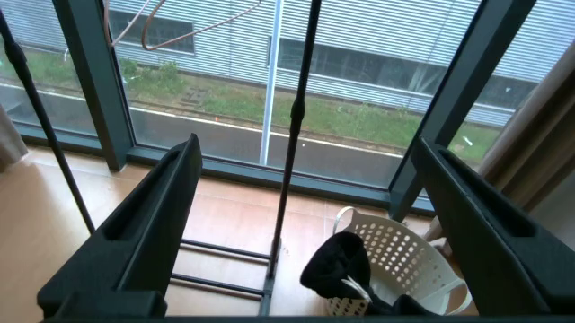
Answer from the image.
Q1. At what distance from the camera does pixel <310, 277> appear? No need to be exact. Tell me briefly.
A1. Maybe 84 cm.

